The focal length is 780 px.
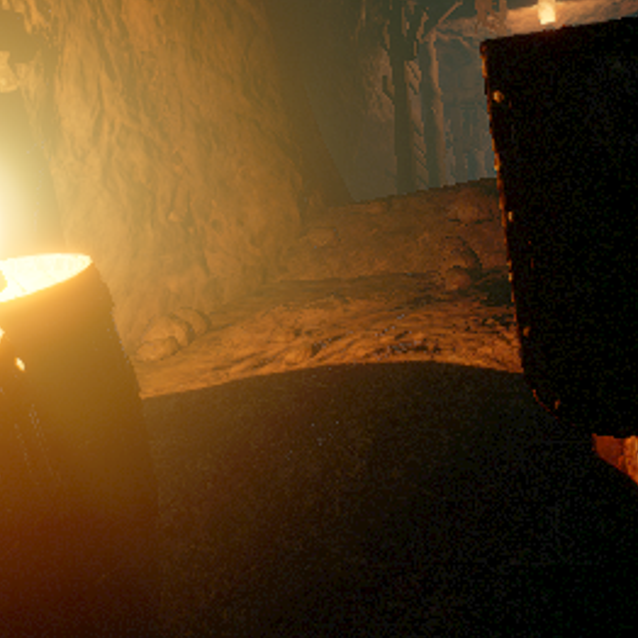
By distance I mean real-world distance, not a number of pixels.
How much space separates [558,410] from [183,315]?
3.70 metres

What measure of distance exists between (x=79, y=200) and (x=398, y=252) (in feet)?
7.49

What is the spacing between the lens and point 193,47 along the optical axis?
5.28 m

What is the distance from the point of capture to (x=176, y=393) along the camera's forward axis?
4140mm

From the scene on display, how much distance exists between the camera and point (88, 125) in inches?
174

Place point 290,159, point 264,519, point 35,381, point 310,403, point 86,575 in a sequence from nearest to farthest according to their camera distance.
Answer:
point 35,381 → point 86,575 → point 264,519 → point 310,403 → point 290,159

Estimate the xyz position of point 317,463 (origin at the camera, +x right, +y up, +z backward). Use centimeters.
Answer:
(0, -51, -310)

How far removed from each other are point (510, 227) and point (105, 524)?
1.24 meters

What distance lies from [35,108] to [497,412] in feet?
8.42

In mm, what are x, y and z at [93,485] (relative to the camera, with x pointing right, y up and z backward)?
(-542, -379, -2005)

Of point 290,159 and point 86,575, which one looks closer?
point 86,575

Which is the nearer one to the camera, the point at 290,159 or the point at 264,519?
the point at 264,519

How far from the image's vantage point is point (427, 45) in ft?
42.2

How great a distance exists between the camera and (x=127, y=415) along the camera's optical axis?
83.5 inches

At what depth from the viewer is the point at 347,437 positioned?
10.5 ft

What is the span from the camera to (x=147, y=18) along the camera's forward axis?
473 centimetres

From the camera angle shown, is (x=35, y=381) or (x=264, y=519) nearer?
(x=35, y=381)

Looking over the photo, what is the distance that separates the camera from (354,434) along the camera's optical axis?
125 inches

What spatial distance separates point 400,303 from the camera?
4.88 metres

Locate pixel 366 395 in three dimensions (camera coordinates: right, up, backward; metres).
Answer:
(0.20, -0.30, -3.47)

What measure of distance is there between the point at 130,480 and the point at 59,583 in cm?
55

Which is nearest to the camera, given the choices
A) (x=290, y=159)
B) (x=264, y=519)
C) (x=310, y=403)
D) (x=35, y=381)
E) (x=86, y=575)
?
(x=35, y=381)

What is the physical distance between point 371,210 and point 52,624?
460 cm
